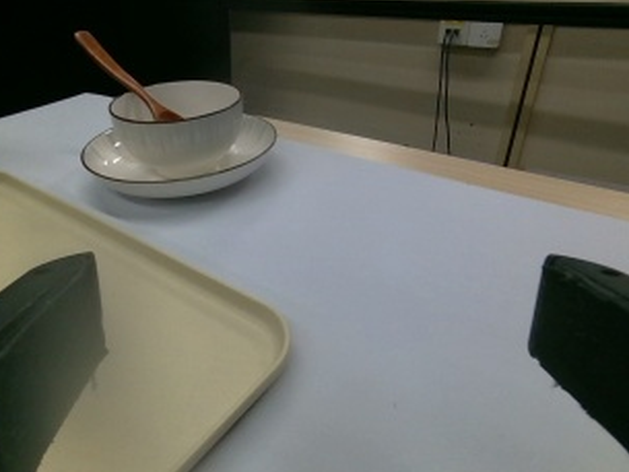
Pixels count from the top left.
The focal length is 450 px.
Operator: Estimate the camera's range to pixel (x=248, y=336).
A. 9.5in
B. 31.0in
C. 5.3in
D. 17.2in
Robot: A. 9.5in
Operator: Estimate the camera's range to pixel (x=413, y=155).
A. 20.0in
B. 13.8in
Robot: A. 20.0in
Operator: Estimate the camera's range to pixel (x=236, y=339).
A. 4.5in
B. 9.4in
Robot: B. 9.4in
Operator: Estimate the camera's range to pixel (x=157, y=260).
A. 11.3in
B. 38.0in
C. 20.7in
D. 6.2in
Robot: A. 11.3in
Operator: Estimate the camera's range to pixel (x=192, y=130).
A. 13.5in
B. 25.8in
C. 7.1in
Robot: A. 13.5in
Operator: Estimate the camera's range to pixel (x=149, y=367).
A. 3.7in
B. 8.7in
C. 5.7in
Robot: B. 8.7in
